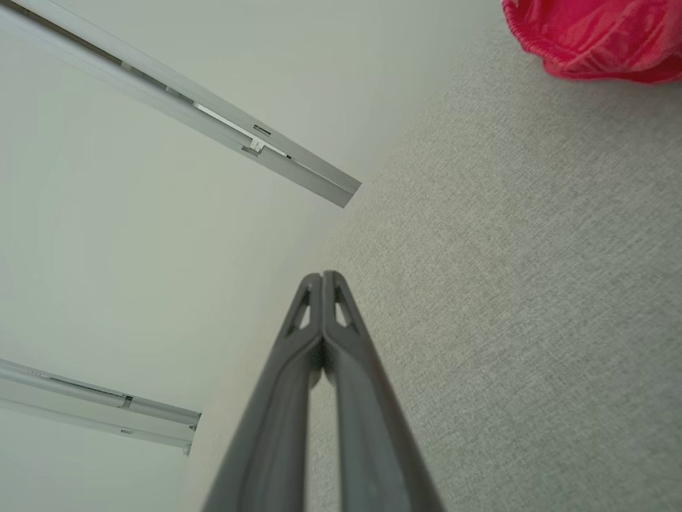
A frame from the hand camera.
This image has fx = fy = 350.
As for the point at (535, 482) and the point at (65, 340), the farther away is the point at (65, 340).
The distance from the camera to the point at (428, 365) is 0.224 m.
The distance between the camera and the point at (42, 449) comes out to 0.922 m.
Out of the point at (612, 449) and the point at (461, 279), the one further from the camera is the point at (461, 279).
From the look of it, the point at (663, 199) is 0.157 m from the camera.
